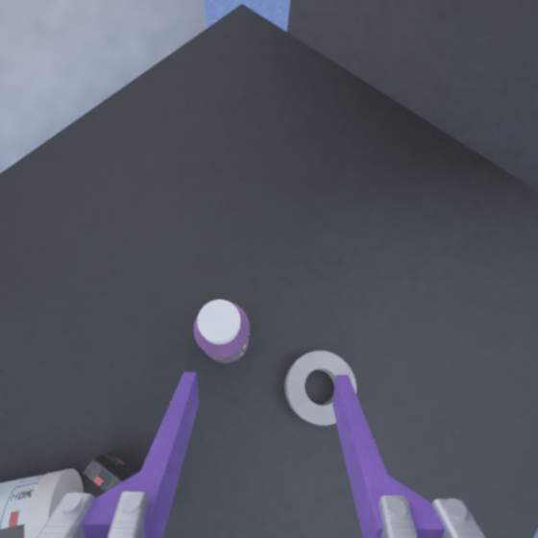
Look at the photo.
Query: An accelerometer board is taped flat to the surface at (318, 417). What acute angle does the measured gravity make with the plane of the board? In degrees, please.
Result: 90°.
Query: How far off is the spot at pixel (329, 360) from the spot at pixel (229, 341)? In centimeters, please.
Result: 11.2 cm.
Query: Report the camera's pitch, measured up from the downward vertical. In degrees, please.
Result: 20°.
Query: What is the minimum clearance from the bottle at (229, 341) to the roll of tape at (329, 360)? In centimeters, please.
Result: 4.5 cm.
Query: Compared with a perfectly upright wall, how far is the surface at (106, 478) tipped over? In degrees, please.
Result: 89°.
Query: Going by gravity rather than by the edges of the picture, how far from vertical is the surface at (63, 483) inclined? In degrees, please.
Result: 0°.
